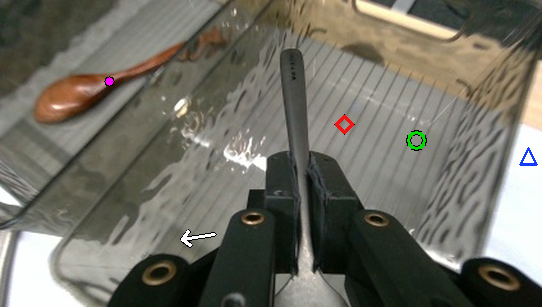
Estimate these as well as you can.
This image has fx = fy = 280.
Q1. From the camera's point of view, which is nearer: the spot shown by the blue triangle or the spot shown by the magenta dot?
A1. The spot shown by the blue triangle.

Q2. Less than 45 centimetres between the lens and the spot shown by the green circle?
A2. Yes.

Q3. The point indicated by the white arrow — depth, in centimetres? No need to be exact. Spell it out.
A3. Nineteen centimetres.

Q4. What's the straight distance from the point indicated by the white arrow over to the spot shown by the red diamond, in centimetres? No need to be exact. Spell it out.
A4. Fifteen centimetres.

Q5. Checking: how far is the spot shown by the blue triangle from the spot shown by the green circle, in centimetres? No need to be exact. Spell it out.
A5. Eight centimetres.

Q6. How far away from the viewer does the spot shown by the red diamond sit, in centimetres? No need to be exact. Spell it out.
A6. Twenty-two centimetres.

